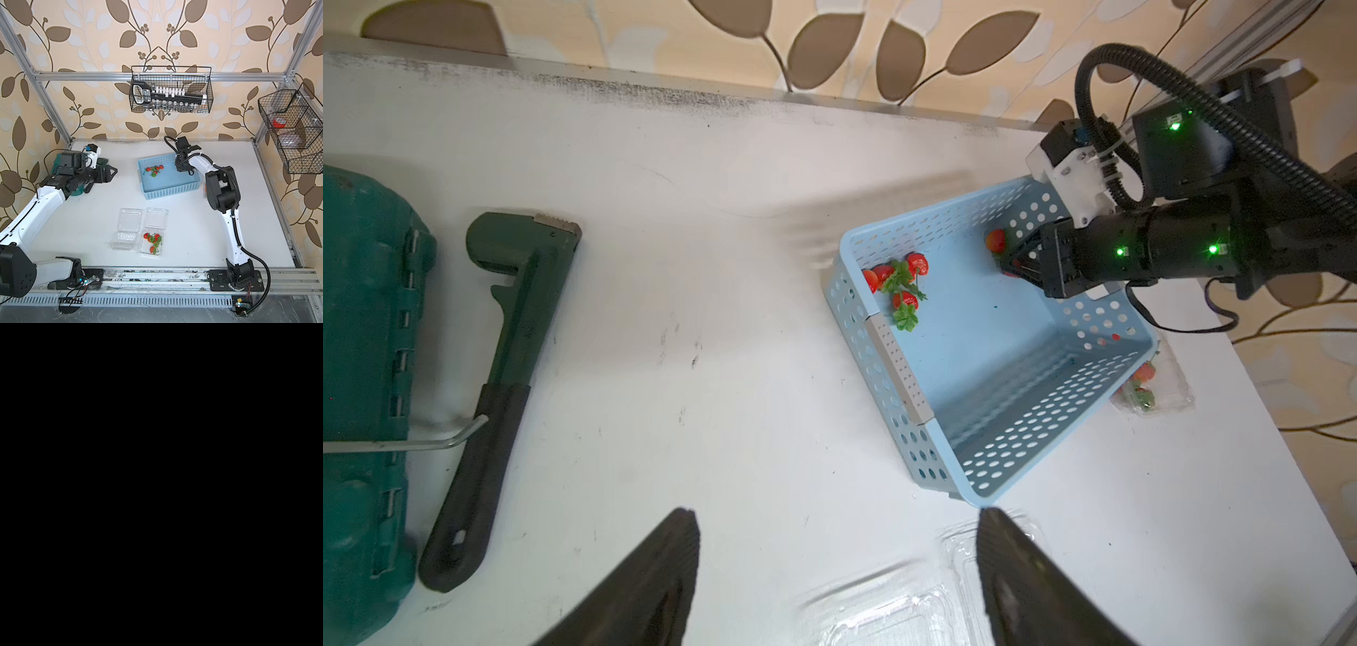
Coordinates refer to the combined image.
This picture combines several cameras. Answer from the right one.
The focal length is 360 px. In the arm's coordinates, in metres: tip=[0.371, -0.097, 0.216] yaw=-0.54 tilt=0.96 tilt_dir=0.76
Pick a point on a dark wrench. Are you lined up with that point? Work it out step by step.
Dark wrench: pixel (496, 391)
Spot straight below the gripper: (744, 510)
Offset right in the picture ≈ -0.164 m
Offset up in the picture ≈ 0.065 m
Picture right, in the arm's axes = (cos(yaw), sin(yaw)) = (cos(-0.54), sin(-0.54)) = (0.858, -0.514)
Picture up, in the arm's axes = (-sin(yaw), cos(yaw)) = (0.514, 0.858)
Move = offset right · picture right + offset up · picture up = -0.164 · (0.858, -0.514) + 0.065 · (0.514, 0.858) = (-0.107, 0.140) m
Goal = tip + move = (0.371, -0.097) + (-0.107, 0.140) = (0.264, 0.043) m
Length of the move = √((-0.107)² + 0.140²) = 0.176 m
Lined up (within 0.02 m)? 0.176 ≥ 0.02, so no
